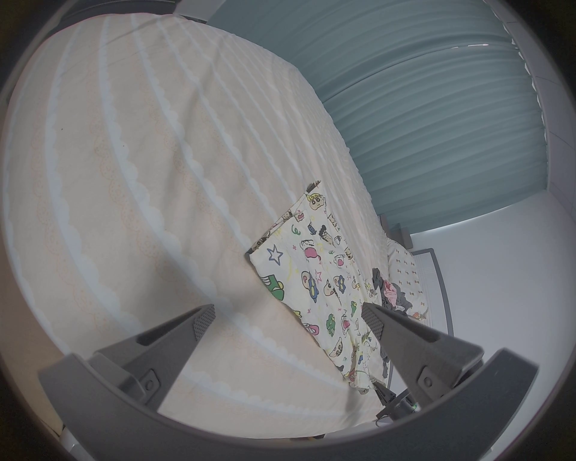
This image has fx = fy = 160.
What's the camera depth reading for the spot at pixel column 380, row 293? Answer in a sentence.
The camera is 70.5 cm from the spot at pixel column 380, row 293.
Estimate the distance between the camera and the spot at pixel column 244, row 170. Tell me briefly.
Maybe 23.4 cm.
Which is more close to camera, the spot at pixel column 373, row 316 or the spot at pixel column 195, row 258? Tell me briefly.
The spot at pixel column 373, row 316, it seems.
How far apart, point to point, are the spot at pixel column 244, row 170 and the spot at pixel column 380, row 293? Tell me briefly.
Just about 84.3 cm.
